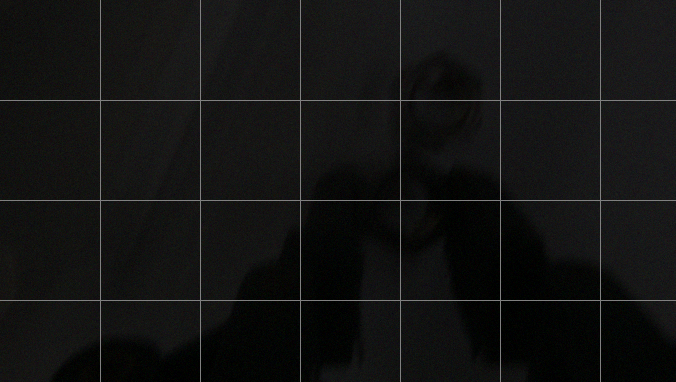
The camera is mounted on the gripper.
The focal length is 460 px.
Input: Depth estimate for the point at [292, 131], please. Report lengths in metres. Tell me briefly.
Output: 0.118m from the camera.
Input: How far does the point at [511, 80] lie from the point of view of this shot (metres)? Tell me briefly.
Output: Roughly 0.121m.
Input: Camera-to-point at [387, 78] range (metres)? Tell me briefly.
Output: It's 0.118m away.
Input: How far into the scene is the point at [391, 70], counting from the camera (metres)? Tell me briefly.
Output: I'd estimate 0.118m.
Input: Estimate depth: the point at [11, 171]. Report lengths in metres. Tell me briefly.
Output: Somewhere near 0.113m.
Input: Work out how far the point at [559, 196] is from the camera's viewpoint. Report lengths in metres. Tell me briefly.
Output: The point at [559, 196] sits about 0.124m away.
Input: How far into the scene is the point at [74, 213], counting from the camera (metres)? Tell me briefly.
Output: 0.115m from the camera.
